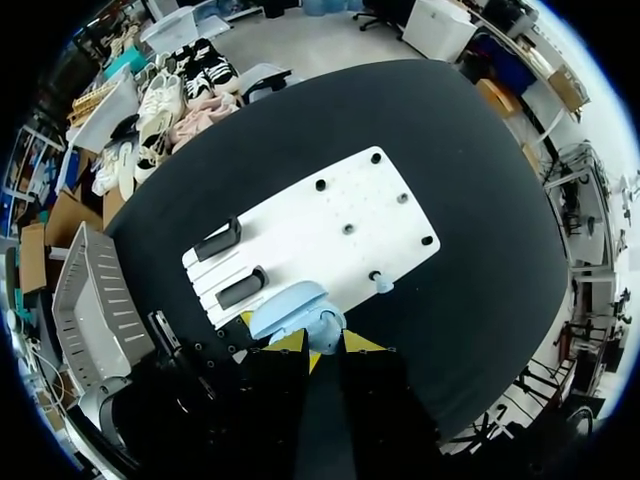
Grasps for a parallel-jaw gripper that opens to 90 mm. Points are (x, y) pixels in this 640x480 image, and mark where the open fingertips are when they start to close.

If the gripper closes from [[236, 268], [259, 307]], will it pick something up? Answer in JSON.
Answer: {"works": false, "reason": "blocked"}

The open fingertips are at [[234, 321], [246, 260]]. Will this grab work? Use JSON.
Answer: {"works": true}

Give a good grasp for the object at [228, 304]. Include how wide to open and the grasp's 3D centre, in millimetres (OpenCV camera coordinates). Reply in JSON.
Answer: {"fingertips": [[230, 267], [258, 312]], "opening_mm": 61, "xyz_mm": [-91, 44, 223]}

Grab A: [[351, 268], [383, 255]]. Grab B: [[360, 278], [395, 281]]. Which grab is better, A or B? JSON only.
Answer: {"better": "B", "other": "misses"}

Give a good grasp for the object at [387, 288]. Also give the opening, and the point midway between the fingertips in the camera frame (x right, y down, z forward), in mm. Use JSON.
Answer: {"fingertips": [[361, 288], [391, 272]], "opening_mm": 39, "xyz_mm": [57, 33, 227]}

